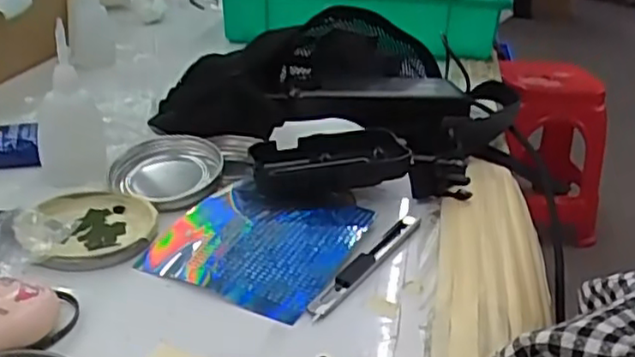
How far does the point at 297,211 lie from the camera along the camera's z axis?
0.431 m

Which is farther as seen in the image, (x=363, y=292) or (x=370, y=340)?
(x=363, y=292)

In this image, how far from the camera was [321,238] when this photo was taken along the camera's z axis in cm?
41.1

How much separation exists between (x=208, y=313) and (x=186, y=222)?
85 millimetres

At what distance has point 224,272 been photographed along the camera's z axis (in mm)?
378

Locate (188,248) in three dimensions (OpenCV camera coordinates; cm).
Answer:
(-7.6, 4.1, 39.4)

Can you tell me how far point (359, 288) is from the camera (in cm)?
37.9

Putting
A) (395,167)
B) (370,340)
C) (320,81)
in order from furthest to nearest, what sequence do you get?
(320,81)
(395,167)
(370,340)

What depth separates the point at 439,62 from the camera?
0.829 meters

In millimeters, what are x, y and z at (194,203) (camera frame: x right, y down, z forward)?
(-83, 17, 449)

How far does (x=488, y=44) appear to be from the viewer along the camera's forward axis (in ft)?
2.764

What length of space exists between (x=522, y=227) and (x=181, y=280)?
0.230 meters

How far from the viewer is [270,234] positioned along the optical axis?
0.411m

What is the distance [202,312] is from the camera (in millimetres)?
352

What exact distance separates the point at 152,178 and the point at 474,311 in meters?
0.262

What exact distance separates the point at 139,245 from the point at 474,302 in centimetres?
19.6

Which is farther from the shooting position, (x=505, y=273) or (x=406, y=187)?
(x=406, y=187)

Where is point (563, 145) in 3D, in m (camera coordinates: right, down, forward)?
(0.766, -0.101, 2.075)

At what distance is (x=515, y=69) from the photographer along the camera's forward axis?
194.0 centimetres

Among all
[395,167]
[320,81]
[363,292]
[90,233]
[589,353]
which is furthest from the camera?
[320,81]

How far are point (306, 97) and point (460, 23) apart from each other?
12.36 inches

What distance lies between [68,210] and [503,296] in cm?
27.7

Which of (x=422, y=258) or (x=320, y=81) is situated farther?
(x=320, y=81)
